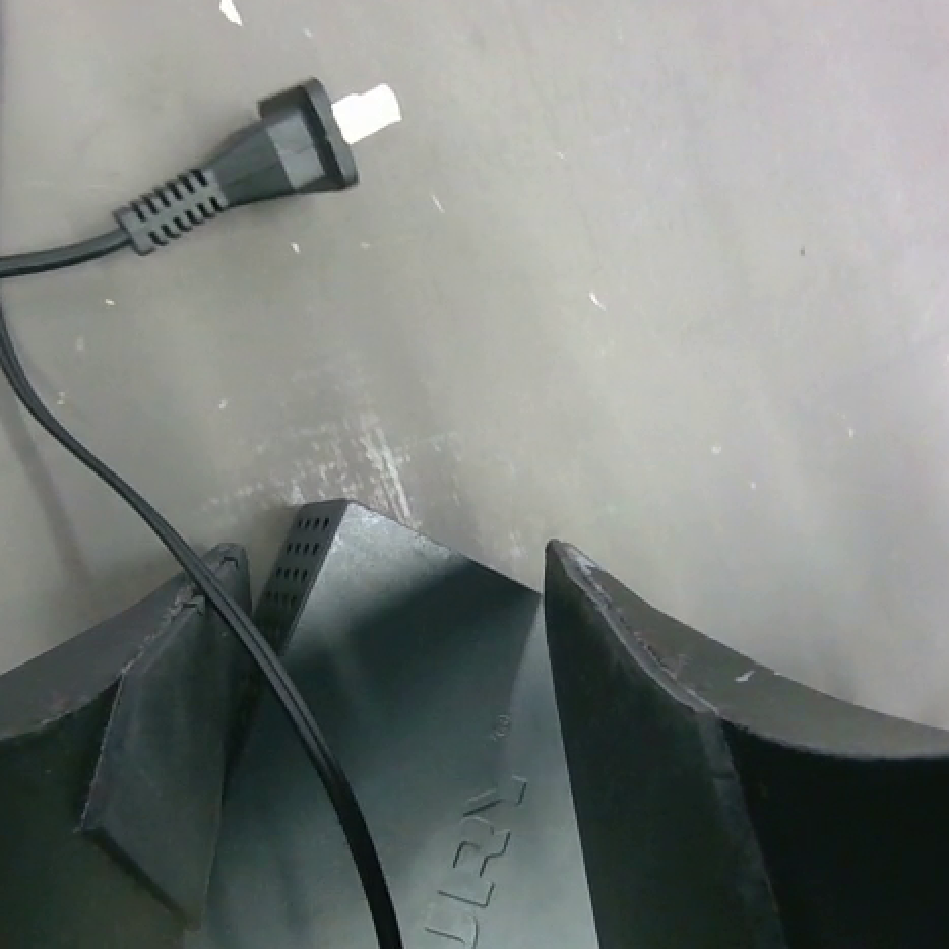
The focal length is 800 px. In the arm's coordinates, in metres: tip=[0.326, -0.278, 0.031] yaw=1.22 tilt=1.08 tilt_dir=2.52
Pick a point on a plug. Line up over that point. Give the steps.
Plug: at (293, 151)
Spot straight below the gripper: (397, 564)
Gap right in the picture: about -0.024 m
Gap up in the picture: about 0.072 m
Picture right, in the arm's axes = (cos(yaw), sin(yaw)) = (cos(1.22), sin(1.22)) = (0.344, 0.939)
Picture up, in the arm's axes = (-sin(yaw), cos(yaw)) = (-0.939, 0.344)
Move = gap right * picture right + gap up * picture up = -0.024 * (0.344, 0.939) + 0.072 * (-0.939, 0.344) = (-0.076, 0.002) m
Target = tip + move = (0.326, -0.278) + (-0.076, 0.002) = (0.250, -0.276) m
Distance to move = sqrt((-0.076)^2 + 0.002^2) = 0.076 m
Lined up already (within 0.02 m)? 0.076 >= 0.02, so no
